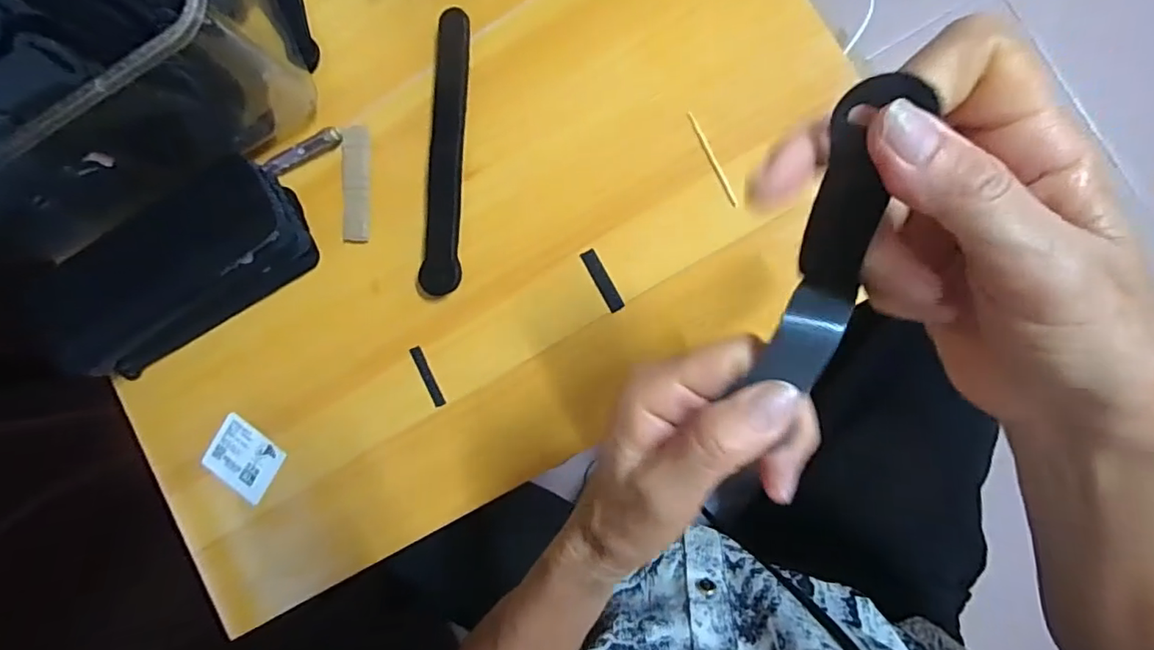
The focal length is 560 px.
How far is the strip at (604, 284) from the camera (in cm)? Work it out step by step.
Opposite edges: (585, 251), (618, 311)
True size ≈ 4.8 cm
Size in pixels = √((618 − 585)² + (311 − 251)²) = 68 px
Depth = focal length × true size ÷ size in pixels = 560 × 4.8 ÷ 68 = 39.5 cm
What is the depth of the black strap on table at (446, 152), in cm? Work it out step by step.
Opposite edges: (449, 8), (439, 297)
True size ≈ 21.2 cm
Size in pixels = √((449 − 439)² + (297 − 8)²) = 289 px
Depth = focal length × true size ÷ size in pixels = 560 × 21.2 ÷ 289 = 41.1 cm
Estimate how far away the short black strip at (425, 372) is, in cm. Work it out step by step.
Opposite edges: (413, 347), (441, 406)
True size ≈ 4.9 cm
Size in pixels = √((441 − 413)² + (406 − 347)²) = 65 px
Depth = focal length × true size ÷ size in pixels = 560 × 4.9 ÷ 65 = 42.2 cm
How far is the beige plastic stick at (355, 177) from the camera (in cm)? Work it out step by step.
Opposite edges: (355, 125), (355, 243)
True size ≈ 8.9 cm
Size in pixels = 243 − 125 = 118 px
Depth = focal length × true size ÷ size in pixels = 560 × 8.9 ÷ 118 = 42.2 cm
